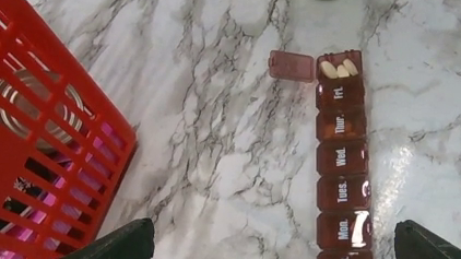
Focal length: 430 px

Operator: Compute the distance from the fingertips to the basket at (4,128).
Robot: The fingertips are 21.3 centimetres from the basket at (4,128).
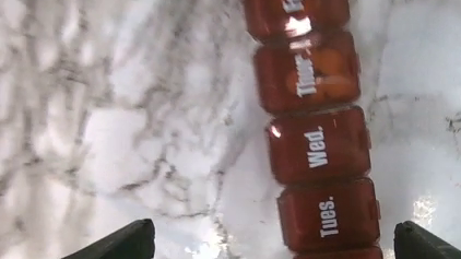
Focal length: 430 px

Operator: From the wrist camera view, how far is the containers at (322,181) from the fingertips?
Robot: Looks like 3.3 centimetres.
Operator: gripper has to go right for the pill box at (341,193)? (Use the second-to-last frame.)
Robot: yes
